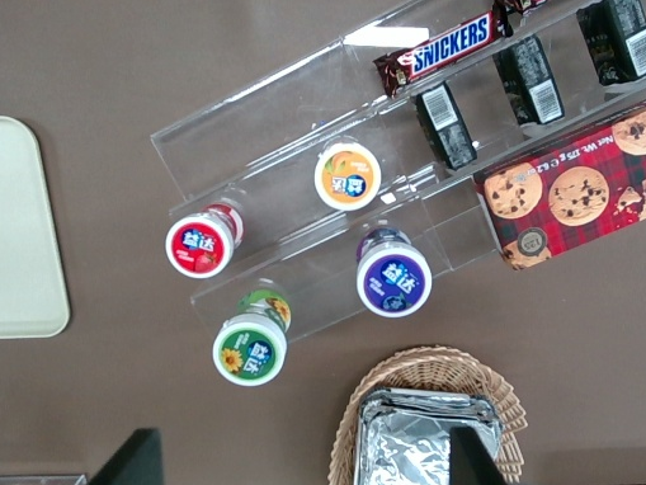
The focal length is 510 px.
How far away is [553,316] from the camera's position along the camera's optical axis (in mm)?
602

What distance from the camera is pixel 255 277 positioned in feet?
1.806

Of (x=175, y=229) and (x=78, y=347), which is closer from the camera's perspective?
(x=175, y=229)

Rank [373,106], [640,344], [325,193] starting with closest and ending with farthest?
[325,193]
[373,106]
[640,344]

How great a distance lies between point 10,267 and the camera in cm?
61.1

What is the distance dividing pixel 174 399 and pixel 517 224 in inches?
18.39

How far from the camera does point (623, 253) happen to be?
580 millimetres

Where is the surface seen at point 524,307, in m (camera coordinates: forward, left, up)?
(0.600, -0.245, -0.079)

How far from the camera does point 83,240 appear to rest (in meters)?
0.601

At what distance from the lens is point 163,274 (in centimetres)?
60.5

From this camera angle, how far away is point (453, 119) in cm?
40.9

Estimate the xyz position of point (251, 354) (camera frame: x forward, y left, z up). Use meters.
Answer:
(0.382, 0.054, -0.085)

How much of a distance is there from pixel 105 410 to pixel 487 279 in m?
0.507

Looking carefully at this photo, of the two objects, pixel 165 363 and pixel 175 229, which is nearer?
pixel 175 229

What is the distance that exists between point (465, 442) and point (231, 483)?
0.624 m

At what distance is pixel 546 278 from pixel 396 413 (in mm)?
238

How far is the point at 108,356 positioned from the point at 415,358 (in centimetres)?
37.7

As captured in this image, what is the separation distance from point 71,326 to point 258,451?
0.919ft

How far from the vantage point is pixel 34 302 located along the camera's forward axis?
0.620m

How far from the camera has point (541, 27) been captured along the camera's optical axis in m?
0.426

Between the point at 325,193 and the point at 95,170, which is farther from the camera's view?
the point at 95,170

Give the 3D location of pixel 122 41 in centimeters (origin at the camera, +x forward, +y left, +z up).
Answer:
(55.1, 21.1, 21.2)

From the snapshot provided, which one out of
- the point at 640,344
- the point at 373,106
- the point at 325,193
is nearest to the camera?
the point at 325,193
